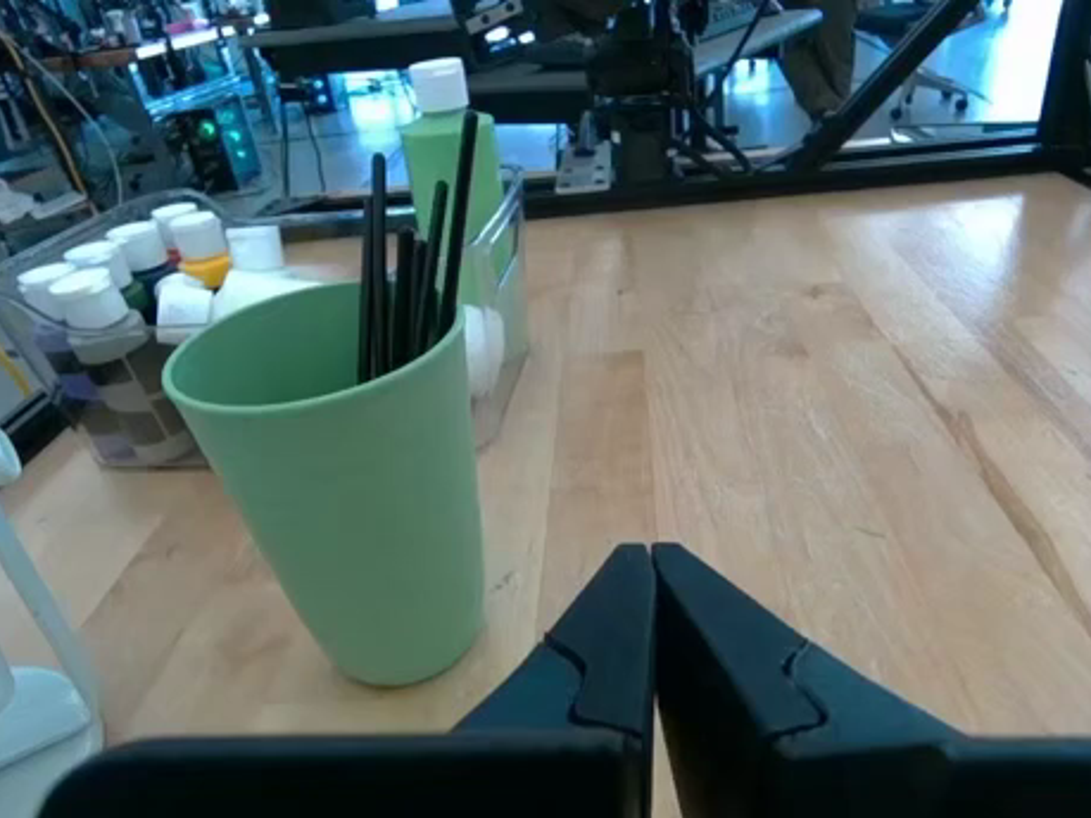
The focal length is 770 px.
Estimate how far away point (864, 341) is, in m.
0.45
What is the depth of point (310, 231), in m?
0.75
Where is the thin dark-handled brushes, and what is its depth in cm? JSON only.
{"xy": [405, 265], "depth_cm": 24.8}
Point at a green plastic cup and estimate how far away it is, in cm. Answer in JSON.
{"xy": [341, 486], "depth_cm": 21.6}
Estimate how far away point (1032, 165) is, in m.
0.68
